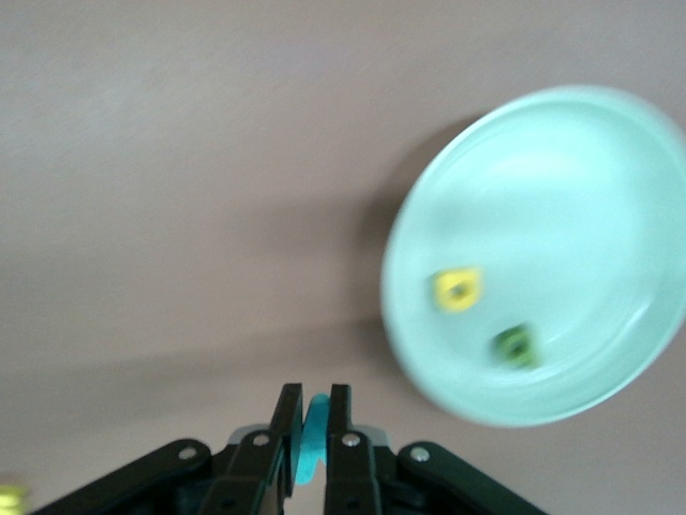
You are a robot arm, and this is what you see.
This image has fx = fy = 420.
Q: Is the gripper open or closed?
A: It is closed around a small object.
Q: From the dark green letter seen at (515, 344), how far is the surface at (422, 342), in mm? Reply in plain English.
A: ~67 mm
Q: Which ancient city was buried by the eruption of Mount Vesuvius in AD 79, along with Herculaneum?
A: The city was Pompeii.
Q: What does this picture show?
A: A black gripper holds a small blue piece over a pale surface, near a mint-green plate with one yellow and one dark green piece on it.
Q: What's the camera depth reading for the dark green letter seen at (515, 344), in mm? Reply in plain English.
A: It's 270 mm away.
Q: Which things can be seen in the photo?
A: Black gripper, blue piece, mint-green plate, yellow piece, dark green piece, yellow object at the edge
